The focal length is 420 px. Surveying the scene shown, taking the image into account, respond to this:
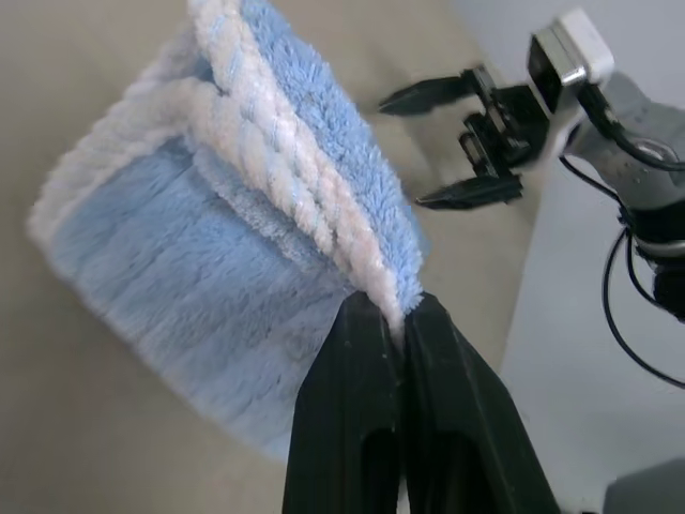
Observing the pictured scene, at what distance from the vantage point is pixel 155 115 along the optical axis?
110 millimetres

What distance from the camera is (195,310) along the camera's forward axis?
0.402ft

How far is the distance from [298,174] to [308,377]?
41 mm

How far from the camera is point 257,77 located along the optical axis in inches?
3.56

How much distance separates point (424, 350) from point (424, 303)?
0.013 meters

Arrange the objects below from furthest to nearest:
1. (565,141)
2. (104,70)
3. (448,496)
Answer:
1. (565,141)
2. (104,70)
3. (448,496)

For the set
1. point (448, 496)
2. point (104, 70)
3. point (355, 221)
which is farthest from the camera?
point (104, 70)

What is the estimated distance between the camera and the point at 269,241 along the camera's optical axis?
11.4cm

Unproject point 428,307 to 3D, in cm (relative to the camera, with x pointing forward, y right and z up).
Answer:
(8.1, 1.6, -0.9)

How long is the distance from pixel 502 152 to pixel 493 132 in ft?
0.050

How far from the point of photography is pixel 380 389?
6.4 cm

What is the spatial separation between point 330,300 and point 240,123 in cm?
4.8

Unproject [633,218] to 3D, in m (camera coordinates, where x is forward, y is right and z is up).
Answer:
(0.333, 0.232, 0.032)

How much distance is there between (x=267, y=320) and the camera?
118mm

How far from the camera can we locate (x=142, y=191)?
0.390ft

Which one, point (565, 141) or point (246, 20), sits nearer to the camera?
point (246, 20)

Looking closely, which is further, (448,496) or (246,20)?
(246,20)

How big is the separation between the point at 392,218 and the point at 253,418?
81 millimetres

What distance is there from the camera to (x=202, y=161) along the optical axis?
10.6cm

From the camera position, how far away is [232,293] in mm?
119

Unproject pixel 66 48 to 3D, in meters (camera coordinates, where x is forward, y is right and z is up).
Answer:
(0.202, -0.133, 0.102)

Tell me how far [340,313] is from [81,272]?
0.098 meters

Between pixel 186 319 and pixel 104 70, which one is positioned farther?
pixel 104 70
